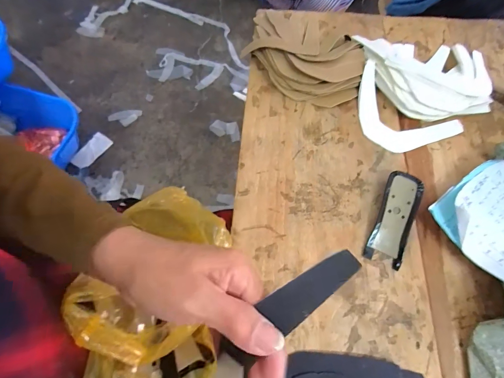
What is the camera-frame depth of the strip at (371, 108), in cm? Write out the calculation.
Edges: (365, 64), (462, 132)
Actual size parallel to the image plane ≈ 17.5 cm
Apparent size = √((462 − 365)² + (132 − 64)²) = 118 px
Focal length ≈ 290 px
Distance = focal length × actual size ÷ apparent size = 290 × 17.5 ÷ 118 = 43.0 cm
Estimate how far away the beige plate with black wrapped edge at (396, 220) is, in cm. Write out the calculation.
Edges: (400, 171), (369, 259)
Actual size parallel to the image plane ≈ 11.8 cm
Apparent size = √((400 − 369)² + (259 − 171)²) = 93 px
Distance = focal length × actual size ÷ apparent size = 290 × 11.8 ÷ 93 = 36.8 cm
